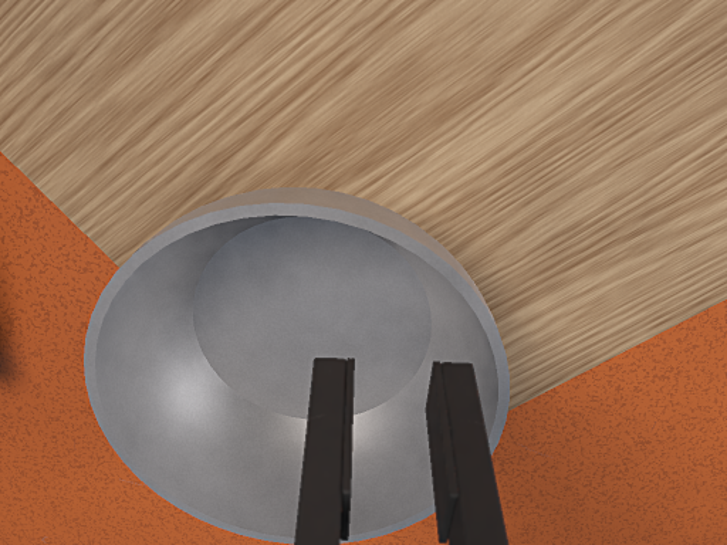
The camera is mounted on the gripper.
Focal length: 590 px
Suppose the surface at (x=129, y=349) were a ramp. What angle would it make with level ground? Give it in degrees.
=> 73 degrees
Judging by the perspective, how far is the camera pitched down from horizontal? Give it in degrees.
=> 63 degrees
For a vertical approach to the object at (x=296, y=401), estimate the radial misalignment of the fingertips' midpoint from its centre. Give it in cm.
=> 5 cm
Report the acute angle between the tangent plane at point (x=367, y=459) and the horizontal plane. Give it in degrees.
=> 62 degrees
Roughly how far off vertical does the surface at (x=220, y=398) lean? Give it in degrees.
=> 42 degrees
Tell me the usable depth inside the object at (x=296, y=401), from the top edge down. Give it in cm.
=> 5 cm
